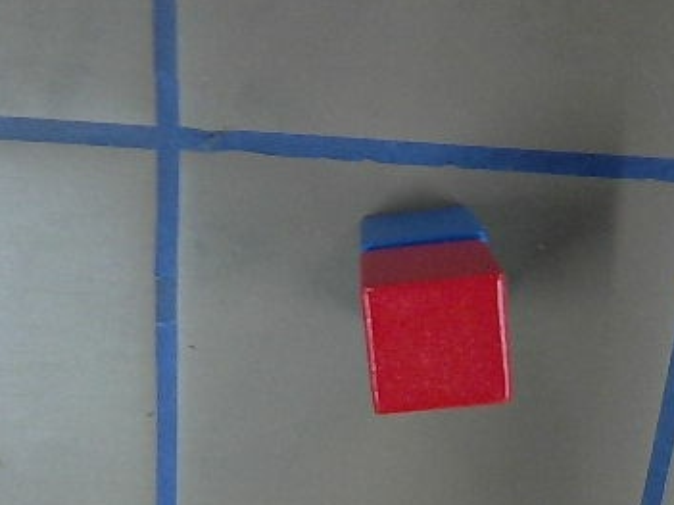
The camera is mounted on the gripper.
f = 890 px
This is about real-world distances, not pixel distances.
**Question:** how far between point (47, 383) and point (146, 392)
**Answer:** 47 mm

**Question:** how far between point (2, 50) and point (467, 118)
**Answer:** 197 mm

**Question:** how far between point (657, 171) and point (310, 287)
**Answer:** 159 mm

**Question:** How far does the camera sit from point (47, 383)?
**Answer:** 417 mm

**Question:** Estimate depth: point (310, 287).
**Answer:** 404 mm

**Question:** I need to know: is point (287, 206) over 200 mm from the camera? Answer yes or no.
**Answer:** yes

